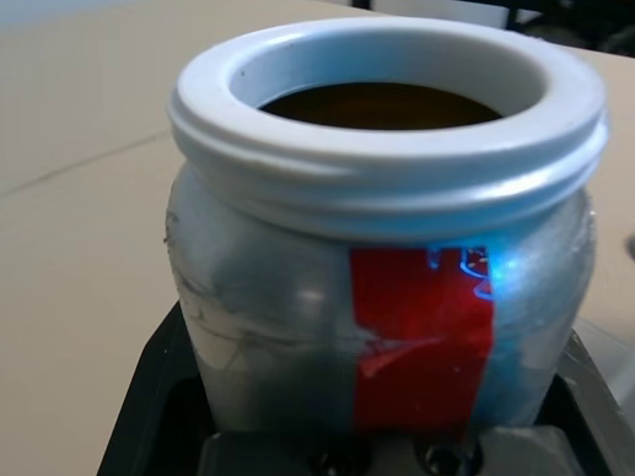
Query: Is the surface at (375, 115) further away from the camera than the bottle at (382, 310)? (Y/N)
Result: Y
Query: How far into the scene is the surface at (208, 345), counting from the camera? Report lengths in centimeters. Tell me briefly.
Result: The z-distance from the camera to the surface at (208, 345) is 6.8 cm.
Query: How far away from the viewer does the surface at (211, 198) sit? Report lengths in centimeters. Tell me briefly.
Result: The surface at (211, 198) is at a depth of 6.2 cm.
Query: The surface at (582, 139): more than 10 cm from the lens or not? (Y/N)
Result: N
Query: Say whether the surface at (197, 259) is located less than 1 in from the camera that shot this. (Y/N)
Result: N
